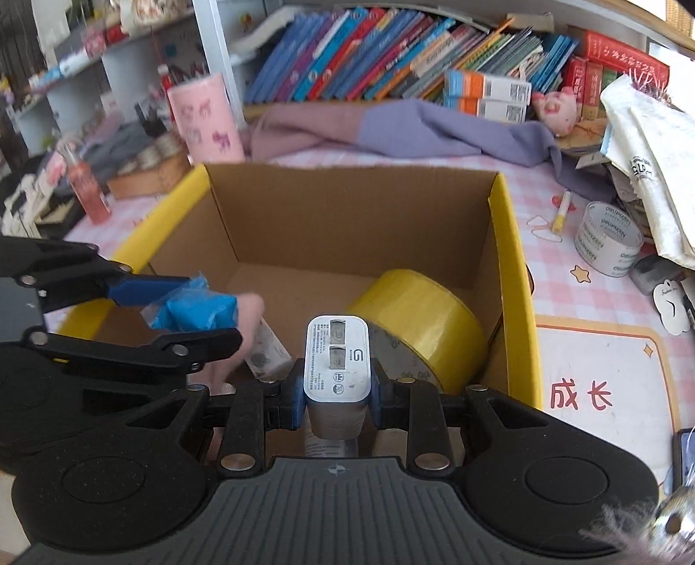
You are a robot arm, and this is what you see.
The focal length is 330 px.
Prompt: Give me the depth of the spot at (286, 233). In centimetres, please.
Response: Approx. 28.5 centimetres.

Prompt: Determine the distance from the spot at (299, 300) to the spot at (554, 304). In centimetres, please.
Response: Approx. 23.6 centimetres.

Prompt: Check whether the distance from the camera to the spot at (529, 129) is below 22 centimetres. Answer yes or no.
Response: No.

